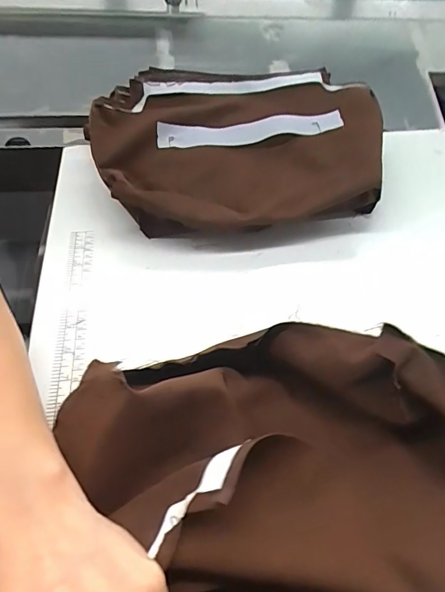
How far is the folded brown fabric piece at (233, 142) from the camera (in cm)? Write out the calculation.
Opposite edges: (84, 137), (383, 137)
Physical size ≈ 32.7 cm
Size in pixels = 383 - 84 = 299 px
Focal length ≈ 440 px
Distance from the camera = focal length · physical size / size in pixels = 440 · 32.7 / 299 = 48.1 cm
